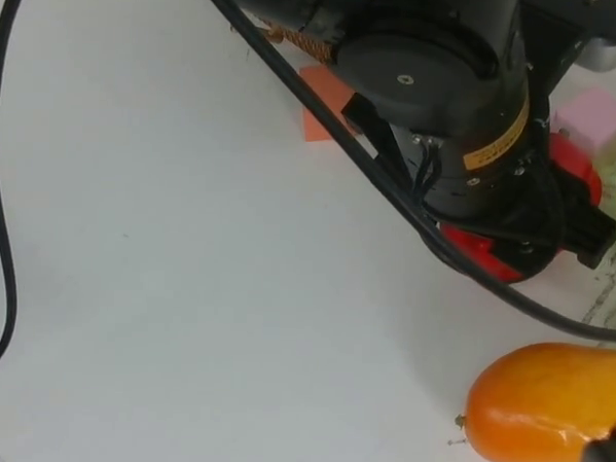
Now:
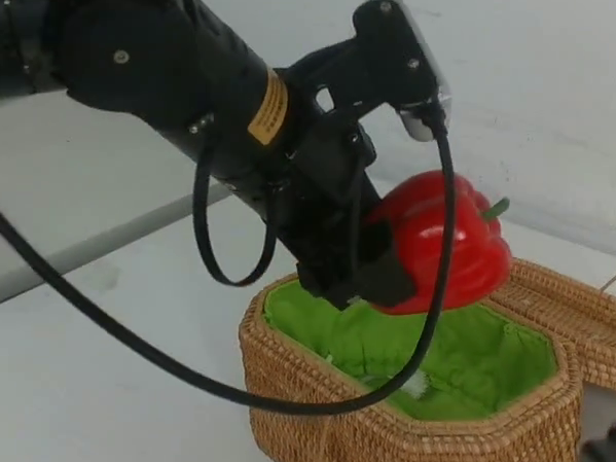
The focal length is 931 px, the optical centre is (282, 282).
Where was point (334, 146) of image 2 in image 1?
moved
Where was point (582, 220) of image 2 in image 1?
out of view
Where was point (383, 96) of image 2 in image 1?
moved
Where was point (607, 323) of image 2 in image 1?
out of view
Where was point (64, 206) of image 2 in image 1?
out of view
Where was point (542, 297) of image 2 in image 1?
out of view
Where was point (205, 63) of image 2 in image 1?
moved
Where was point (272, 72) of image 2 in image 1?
moved
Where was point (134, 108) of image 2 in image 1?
moved
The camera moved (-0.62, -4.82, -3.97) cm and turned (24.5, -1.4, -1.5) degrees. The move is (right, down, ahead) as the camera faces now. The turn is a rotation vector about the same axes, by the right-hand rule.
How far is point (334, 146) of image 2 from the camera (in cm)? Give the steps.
In image 1: it moved, so can't triangulate
Depth: about 44.8 cm
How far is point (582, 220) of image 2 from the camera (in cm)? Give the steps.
In image 1: out of view, so can't triangulate
Depth: about 102.8 cm
